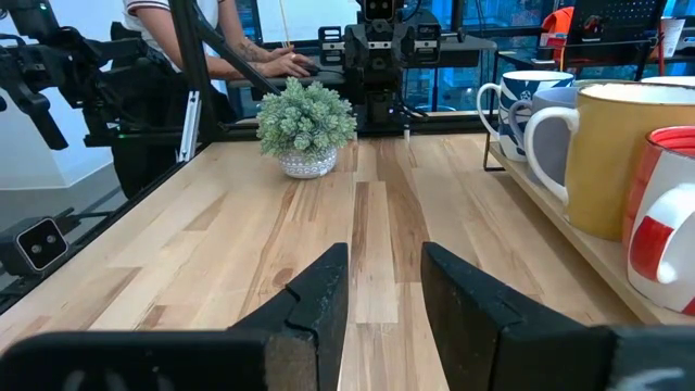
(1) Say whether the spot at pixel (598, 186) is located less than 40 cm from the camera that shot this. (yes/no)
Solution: Yes
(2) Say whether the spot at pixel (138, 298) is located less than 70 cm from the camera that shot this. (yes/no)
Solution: Yes
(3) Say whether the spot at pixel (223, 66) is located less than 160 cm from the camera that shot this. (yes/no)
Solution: Yes
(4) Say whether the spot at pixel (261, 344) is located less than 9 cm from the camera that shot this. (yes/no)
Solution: Yes
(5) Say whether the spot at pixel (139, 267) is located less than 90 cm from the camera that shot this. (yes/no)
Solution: Yes
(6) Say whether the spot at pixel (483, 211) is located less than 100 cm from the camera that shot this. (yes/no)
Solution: Yes
